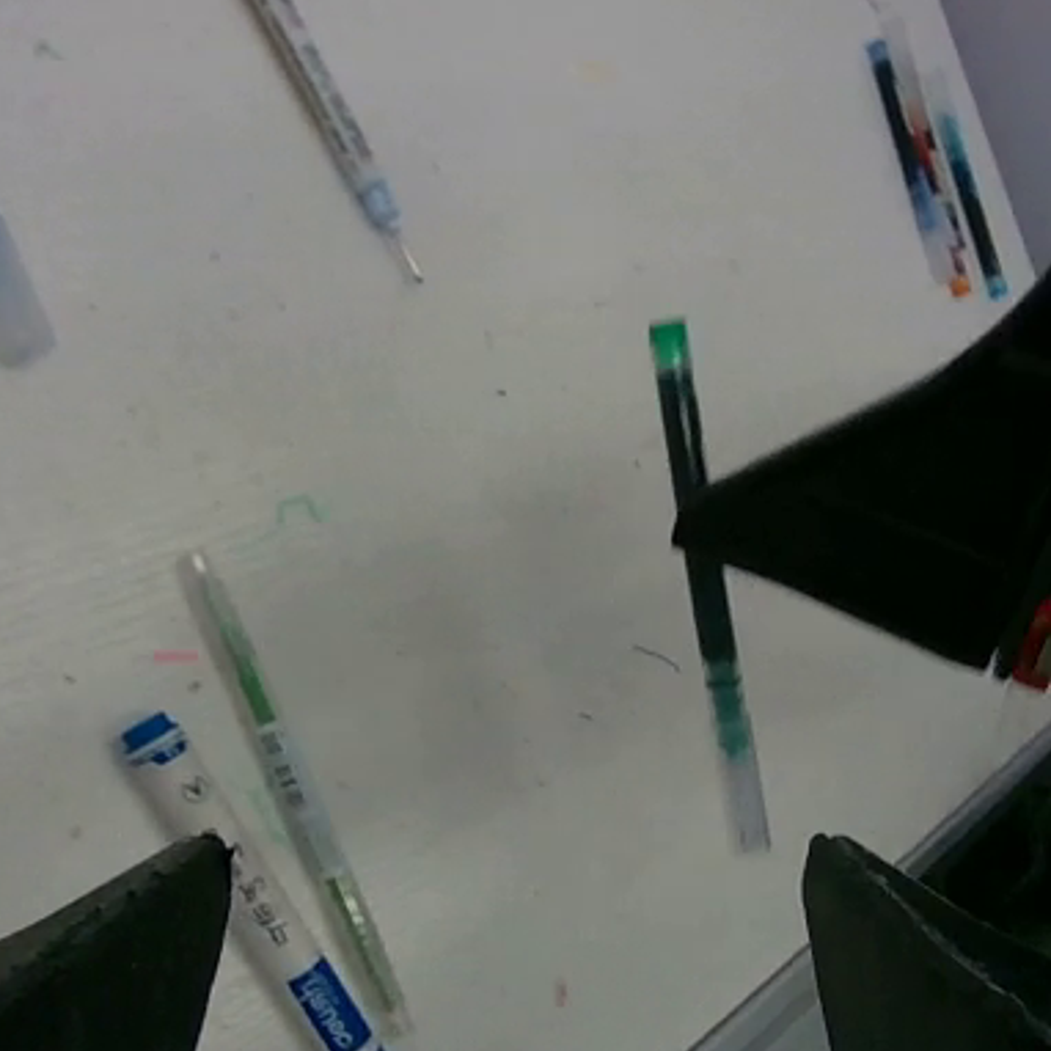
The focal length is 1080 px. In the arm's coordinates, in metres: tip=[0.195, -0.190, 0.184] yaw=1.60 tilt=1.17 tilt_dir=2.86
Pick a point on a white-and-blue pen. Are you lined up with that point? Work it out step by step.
White-and-blue pen: at (306, 83)
Spot straight below the gripper: (156, 873)
Offset right in the picture ≈ 0.023 m
Offset up in the picture ≈ 0.256 m
Picture right, in the arm's axes = (cos(yaw), sin(yaw)) = (cos(1.60), sin(1.60)) = (-0.029, 1.000)
Picture up, in the arm's axes = (-sin(yaw), cos(yaw)) = (-1.000, -0.029)
Move = offset right × picture right + offset up × picture up = 0.023 × (-0.029, 1.000) + 0.256 × (-1.000, -0.029) = (-0.257, 0.016) m
New position = tip + move = (0.195, -0.190) + (-0.257, 0.016) = (-0.062, -0.174) m
Length of the move = √((-0.257)² + 0.016²) = 0.257 m
Lined up (within 0.02 m)? 0.257 ≥ 0.02, so no
